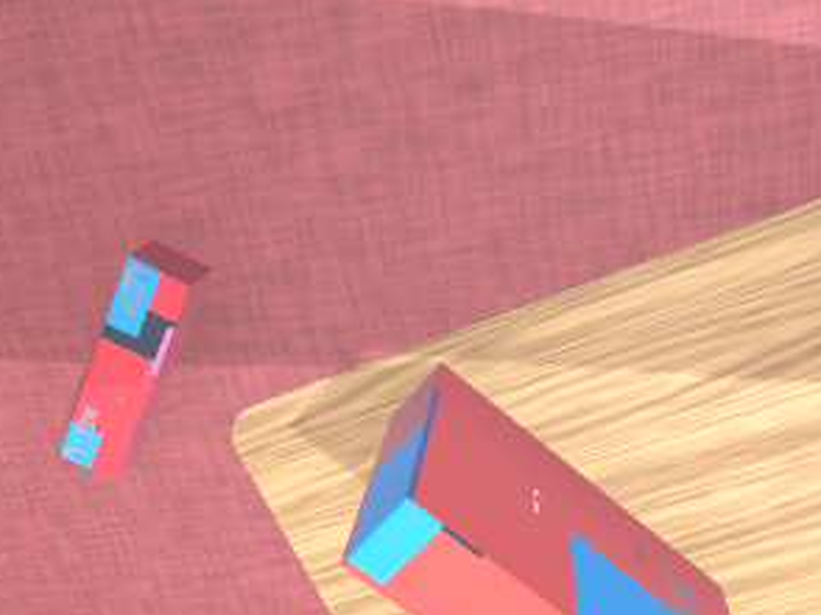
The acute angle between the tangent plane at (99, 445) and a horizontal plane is 0 deg.
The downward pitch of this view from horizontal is 69 deg.
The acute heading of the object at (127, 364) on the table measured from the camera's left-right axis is 64 deg.
